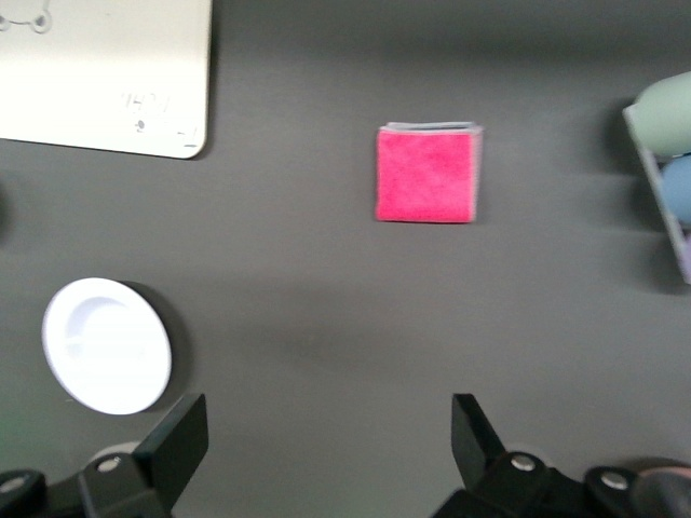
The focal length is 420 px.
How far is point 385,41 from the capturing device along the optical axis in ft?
1.675

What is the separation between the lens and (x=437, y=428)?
1.911ft

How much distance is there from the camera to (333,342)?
0.592 meters

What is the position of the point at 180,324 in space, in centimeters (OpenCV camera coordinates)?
(-25.9, 9.8, 64.1)

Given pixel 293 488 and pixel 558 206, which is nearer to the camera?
pixel 558 206

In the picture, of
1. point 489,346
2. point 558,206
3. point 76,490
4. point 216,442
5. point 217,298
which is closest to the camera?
point 76,490

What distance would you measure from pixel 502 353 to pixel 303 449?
328mm

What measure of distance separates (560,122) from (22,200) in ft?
2.617

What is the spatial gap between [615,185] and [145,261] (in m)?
0.649

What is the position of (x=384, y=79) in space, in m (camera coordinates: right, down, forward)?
(0.045, -0.226, 0.518)

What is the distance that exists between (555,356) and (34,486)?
0.558 m

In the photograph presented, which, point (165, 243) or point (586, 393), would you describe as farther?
point (165, 243)

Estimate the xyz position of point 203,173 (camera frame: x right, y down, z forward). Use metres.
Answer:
(-0.206, -0.124, 0.590)

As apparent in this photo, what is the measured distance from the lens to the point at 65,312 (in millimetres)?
647

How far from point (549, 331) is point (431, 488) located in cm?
28.3

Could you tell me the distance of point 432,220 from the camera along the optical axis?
522mm

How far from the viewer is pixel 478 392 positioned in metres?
0.563

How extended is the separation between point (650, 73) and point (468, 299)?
1.070ft

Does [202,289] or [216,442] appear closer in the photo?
[202,289]

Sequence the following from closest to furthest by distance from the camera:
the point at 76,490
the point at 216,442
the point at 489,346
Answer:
the point at 76,490, the point at 489,346, the point at 216,442

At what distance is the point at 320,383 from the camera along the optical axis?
608 mm

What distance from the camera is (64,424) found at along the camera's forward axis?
0.730 metres

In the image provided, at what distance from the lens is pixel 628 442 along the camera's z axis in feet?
1.751
